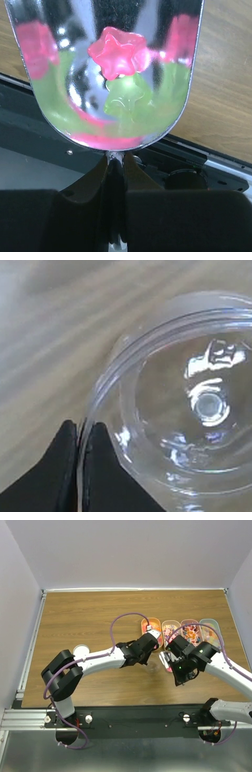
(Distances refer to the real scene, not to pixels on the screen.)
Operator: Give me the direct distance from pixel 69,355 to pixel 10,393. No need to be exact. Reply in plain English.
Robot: 3 cm or so.
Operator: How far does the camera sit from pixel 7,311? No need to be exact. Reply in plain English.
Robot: Somewhere near 21 cm.
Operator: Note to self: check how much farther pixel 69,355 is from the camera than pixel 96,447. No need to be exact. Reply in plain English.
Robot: Roughly 9 cm farther from the camera.
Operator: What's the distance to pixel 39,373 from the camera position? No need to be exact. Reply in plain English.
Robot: It's about 21 cm away.
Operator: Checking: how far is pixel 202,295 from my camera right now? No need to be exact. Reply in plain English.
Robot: Around 21 cm.
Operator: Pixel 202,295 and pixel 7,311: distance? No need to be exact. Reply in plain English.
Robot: Roughly 8 cm in a straight line.
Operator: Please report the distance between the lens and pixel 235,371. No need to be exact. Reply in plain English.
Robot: 22 cm from the camera.
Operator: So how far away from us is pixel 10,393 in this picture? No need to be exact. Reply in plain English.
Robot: 21 cm, roughly.
